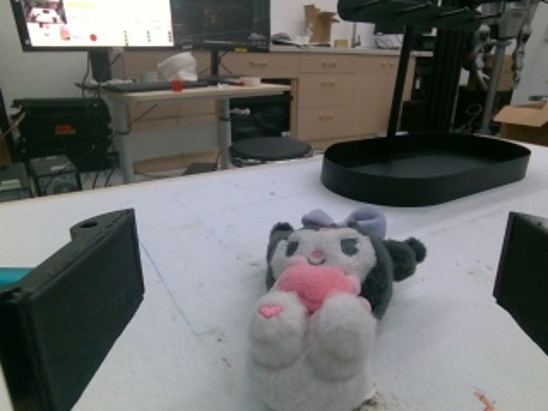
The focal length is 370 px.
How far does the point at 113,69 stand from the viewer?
6.056ft

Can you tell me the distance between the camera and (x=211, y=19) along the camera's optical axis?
5.893ft

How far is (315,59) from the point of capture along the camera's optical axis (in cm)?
281.5

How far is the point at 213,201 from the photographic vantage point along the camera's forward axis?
1.193ft

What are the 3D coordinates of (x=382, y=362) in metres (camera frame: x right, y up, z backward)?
(0.051, -0.073, -0.173)

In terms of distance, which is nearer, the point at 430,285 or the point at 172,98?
the point at 430,285

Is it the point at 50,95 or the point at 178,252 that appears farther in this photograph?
the point at 50,95

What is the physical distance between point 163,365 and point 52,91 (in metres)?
3.01

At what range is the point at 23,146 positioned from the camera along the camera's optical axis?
7.584 feet

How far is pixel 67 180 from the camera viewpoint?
4.951 feet

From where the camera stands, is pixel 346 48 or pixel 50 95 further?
pixel 346 48

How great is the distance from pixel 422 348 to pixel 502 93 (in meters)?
3.93

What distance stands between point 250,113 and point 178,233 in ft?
8.31

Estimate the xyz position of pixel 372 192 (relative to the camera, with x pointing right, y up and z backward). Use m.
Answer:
(0.095, 0.012, -0.356)

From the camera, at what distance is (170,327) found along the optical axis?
0.634ft

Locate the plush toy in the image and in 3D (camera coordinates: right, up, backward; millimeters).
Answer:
(329,300), at (20, -34, -131)

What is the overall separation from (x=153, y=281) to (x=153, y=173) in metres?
2.35

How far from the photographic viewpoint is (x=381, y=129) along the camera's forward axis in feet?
11.38
